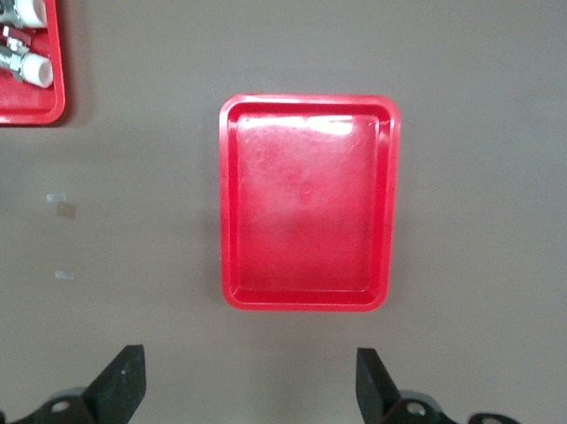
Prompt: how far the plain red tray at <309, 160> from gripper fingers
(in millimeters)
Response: about 433 mm

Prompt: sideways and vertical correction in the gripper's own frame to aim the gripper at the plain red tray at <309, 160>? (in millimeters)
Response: right 64 mm and up 113 mm

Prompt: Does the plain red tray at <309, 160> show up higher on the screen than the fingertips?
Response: yes

